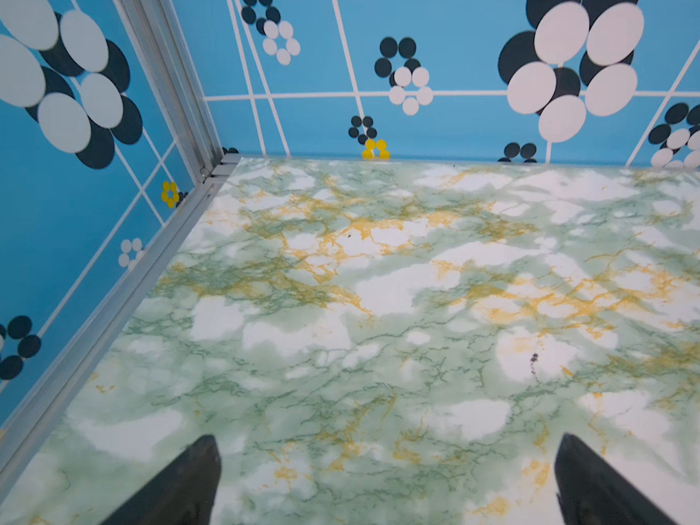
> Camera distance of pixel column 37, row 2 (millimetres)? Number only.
305
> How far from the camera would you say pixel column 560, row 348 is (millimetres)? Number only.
246
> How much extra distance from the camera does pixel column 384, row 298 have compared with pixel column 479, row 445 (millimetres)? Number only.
87
